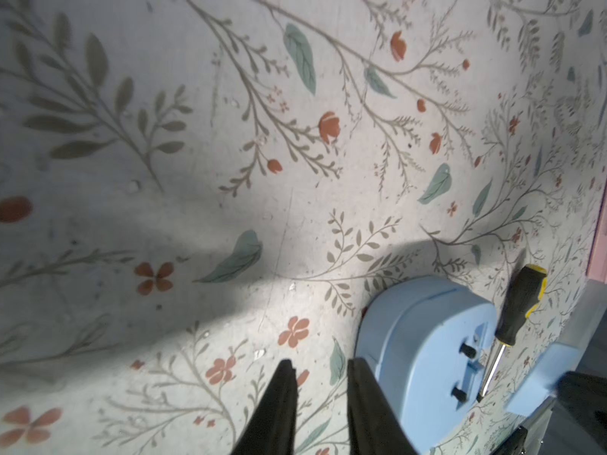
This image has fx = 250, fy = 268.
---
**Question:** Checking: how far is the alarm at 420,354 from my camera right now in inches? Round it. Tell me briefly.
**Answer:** 5 inches from the camera.

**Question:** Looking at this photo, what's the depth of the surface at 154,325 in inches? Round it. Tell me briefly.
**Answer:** The depth is 4 inches.

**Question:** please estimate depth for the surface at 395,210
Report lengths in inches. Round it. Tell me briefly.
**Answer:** I'd say 6 inches.

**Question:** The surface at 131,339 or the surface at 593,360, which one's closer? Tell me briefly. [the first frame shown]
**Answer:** The surface at 131,339 sits closer.

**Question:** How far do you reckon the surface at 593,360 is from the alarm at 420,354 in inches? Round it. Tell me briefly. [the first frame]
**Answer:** My estimate is 26 inches.

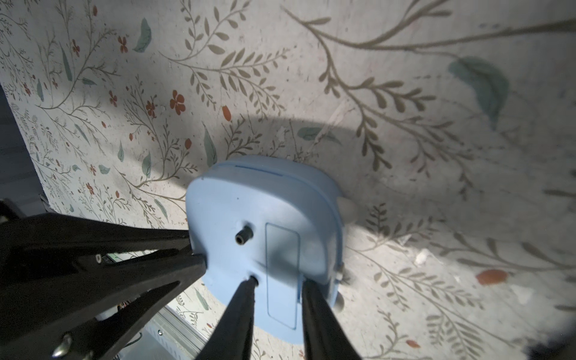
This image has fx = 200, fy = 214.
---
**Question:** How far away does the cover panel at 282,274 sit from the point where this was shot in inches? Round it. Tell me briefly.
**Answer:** Close to 4 inches.

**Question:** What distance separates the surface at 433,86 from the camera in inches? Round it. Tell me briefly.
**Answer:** 3 inches.

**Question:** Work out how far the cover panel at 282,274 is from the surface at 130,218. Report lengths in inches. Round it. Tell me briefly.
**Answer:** About 10 inches.

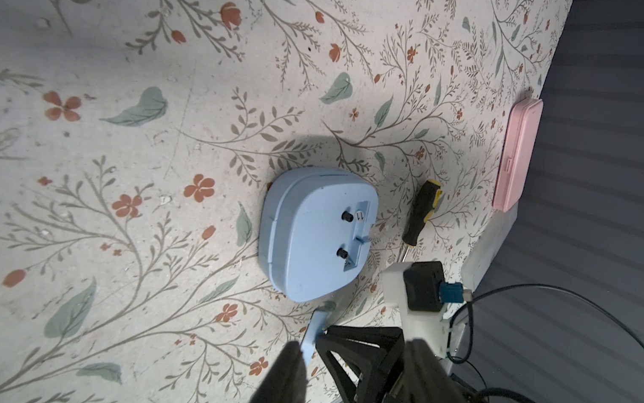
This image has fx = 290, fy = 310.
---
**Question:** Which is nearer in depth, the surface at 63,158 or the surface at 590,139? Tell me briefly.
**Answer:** It's the surface at 63,158.

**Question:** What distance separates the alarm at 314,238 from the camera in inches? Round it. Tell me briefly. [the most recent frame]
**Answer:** Estimated at 8 inches.

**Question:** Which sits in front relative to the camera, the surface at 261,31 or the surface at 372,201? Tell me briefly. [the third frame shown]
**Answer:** The surface at 261,31 is in front.

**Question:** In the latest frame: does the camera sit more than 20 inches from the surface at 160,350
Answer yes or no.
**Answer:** no

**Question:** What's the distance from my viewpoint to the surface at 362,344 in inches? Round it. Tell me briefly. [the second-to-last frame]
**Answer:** Around 6 inches.

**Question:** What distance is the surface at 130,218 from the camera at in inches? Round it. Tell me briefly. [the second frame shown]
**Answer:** About 10 inches from the camera.

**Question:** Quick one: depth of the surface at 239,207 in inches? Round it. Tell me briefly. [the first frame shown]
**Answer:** That's 4 inches.

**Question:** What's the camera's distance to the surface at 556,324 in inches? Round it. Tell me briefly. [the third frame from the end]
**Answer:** Close to 15 inches.

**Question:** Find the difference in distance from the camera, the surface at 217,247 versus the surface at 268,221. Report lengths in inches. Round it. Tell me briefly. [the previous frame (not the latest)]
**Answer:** Just about 1 inch.

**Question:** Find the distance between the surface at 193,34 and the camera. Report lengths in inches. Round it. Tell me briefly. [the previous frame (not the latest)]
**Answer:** 5 inches, roughly.

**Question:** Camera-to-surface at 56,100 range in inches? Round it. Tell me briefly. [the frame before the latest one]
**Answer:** About 10 inches.

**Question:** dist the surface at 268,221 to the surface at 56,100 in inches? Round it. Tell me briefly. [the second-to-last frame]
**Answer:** Roughly 14 inches in a straight line.

